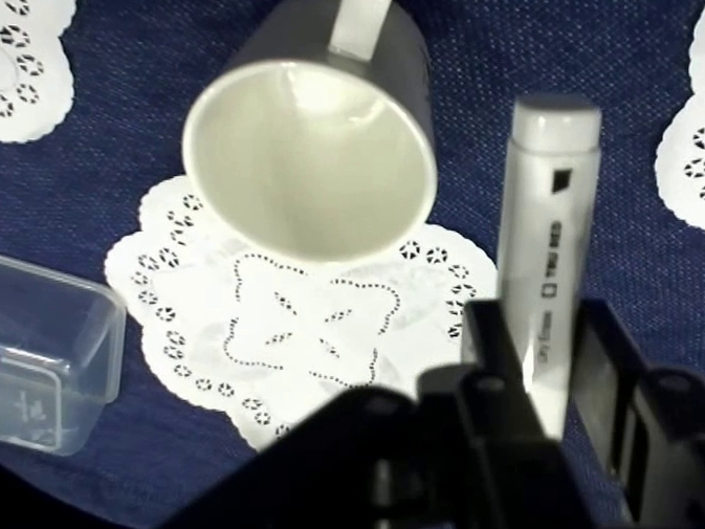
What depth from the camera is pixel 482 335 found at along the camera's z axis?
0.486ft

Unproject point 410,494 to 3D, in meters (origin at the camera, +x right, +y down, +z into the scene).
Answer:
(0.009, 0.036, 0.121)

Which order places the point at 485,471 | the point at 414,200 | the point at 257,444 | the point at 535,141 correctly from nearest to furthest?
the point at 485,471 < the point at 535,141 < the point at 414,200 < the point at 257,444

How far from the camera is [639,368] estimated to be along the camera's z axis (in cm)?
13.2

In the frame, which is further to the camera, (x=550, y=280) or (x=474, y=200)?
(x=474, y=200)

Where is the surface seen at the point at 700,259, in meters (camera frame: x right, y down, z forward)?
(0.183, -0.003, 0.395)

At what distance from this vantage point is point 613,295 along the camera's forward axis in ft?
1.393

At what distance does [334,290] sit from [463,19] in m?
0.184

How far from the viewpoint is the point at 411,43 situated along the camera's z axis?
303mm

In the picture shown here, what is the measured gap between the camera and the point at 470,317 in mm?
157

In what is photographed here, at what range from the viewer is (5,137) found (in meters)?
0.414

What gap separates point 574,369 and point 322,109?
0.731ft

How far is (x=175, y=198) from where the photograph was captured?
0.423 metres

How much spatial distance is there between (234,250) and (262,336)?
0.238 ft

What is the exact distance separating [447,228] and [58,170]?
0.212m

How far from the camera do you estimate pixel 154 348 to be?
1.718ft

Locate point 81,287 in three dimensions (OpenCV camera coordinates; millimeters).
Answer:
(-168, 14, 490)

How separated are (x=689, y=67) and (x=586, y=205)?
0.208 meters

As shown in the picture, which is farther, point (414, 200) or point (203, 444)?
point (203, 444)

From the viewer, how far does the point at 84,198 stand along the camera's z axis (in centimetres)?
43.7

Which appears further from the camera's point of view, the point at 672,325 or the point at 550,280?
the point at 672,325

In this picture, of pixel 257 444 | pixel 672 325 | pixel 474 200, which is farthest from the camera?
pixel 257 444

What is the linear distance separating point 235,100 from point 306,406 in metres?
0.297
